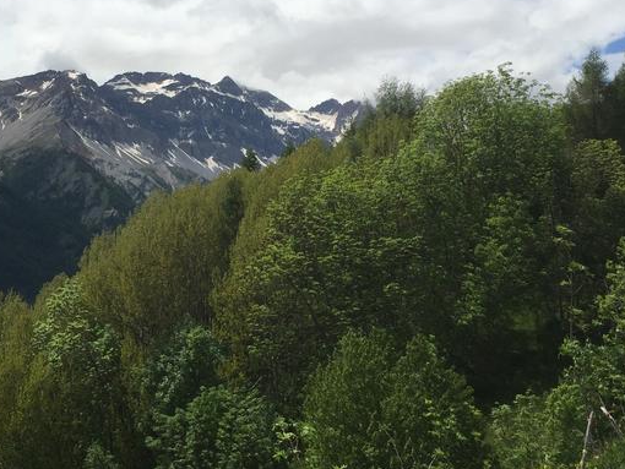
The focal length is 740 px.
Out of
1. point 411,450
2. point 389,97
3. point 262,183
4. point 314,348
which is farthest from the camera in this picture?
point 389,97

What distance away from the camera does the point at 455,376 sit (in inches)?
920

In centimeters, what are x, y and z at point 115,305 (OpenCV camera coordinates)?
(-1031, 373, 3798)

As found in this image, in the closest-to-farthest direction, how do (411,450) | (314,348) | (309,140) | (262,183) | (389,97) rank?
(411,450) → (314,348) → (262,183) → (309,140) → (389,97)

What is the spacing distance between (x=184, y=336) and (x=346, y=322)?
7.51 meters

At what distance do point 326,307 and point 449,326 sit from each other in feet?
17.8

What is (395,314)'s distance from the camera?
34.2m

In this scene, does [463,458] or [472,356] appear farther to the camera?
[472,356]

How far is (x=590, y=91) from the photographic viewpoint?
159 ft

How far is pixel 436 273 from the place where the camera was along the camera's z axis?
34.2 meters

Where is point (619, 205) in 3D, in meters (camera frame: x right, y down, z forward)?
(15.13, -1.50, 39.27)

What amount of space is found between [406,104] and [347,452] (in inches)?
1977

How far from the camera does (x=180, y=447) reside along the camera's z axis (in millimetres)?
30800

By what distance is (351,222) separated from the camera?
1348 inches

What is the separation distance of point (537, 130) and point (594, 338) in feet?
34.6

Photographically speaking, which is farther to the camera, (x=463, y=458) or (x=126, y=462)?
(x=126, y=462)

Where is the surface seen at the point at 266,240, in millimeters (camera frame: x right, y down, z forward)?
(-2280, 288, 35861)

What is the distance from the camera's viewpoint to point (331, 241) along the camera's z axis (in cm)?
3420

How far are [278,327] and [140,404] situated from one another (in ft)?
25.5

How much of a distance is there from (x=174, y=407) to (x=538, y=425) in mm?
17641

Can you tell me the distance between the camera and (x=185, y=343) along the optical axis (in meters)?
34.0

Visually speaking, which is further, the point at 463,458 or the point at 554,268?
the point at 554,268

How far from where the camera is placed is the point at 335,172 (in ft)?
122
